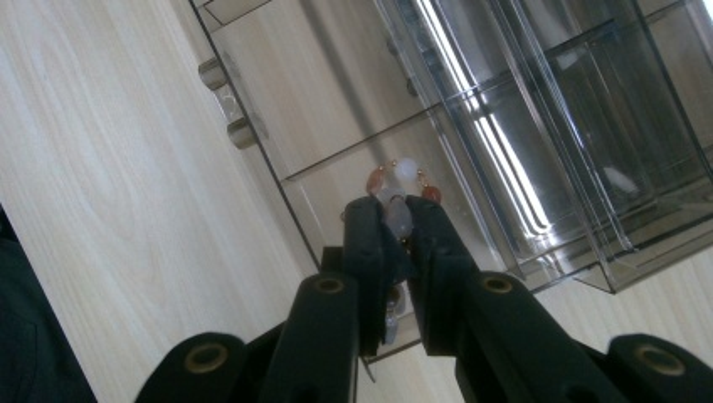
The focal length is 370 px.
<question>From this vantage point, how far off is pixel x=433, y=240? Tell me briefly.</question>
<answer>Pixel x=433, y=240 is at a depth of 8.4 centimetres.</answer>
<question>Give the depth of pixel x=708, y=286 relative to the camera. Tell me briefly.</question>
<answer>Pixel x=708, y=286 appears at a camera distance of 22.4 centimetres.</answer>
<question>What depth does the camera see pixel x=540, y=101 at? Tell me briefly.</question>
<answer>Pixel x=540, y=101 has a depth from the camera of 11.6 centimetres.</answer>
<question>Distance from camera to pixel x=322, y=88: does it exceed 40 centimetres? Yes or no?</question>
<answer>No</answer>
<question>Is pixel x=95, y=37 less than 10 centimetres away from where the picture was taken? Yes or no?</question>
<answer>No</answer>
